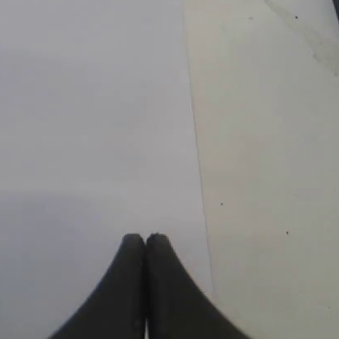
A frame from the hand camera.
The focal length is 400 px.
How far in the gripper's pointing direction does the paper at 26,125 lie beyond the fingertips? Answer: Ignoring sideways offset, the paper at 26,125 is ahead of the fingertips along the gripper's pointing direction by 0.051 meters.
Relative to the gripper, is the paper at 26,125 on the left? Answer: yes
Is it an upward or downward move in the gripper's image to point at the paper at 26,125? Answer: In the camera picture, the jaws need to travel toward the paper at 26,125 by going up.
